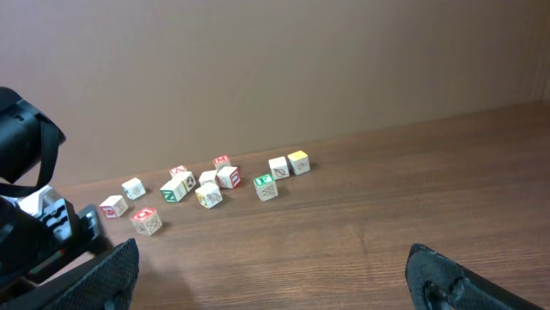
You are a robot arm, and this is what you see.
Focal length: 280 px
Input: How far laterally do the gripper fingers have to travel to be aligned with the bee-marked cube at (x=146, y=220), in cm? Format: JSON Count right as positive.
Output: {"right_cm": -19.8}
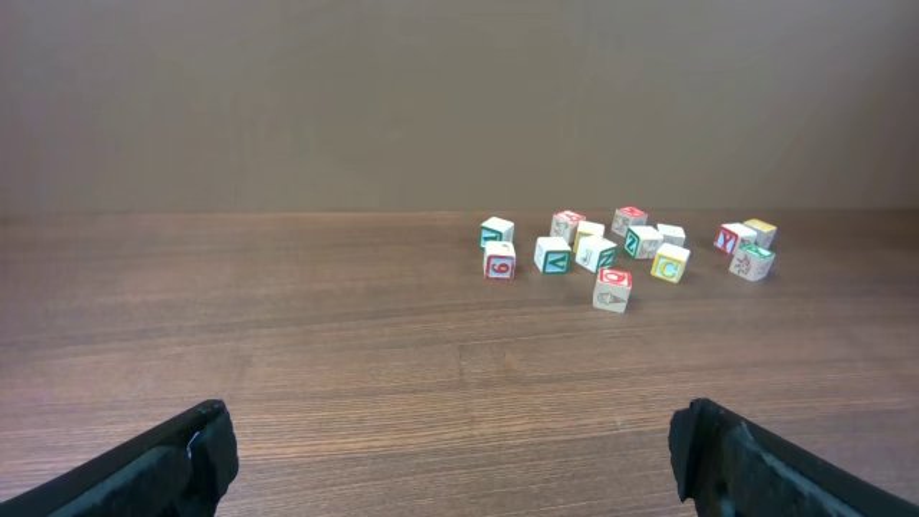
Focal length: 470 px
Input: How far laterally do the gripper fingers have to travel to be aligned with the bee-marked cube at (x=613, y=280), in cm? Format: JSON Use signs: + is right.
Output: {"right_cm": 14.4}
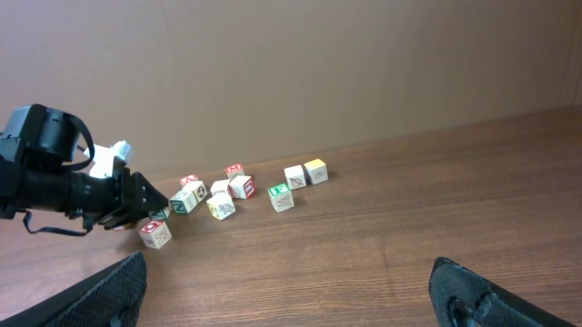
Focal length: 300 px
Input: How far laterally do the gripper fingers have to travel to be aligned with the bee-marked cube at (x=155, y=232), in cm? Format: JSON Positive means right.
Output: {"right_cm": -19.8}
